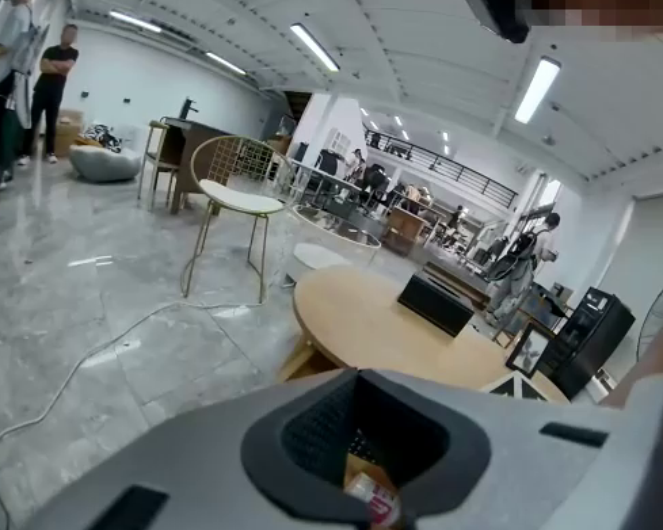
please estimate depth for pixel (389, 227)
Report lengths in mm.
~3655 mm

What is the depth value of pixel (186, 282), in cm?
~94.6 cm

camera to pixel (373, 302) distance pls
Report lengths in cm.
~51.3 cm

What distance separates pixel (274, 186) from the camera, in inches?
~176.8 in

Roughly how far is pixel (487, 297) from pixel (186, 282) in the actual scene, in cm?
~387.5 cm

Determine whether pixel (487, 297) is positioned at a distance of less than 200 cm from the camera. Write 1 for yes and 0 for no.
0

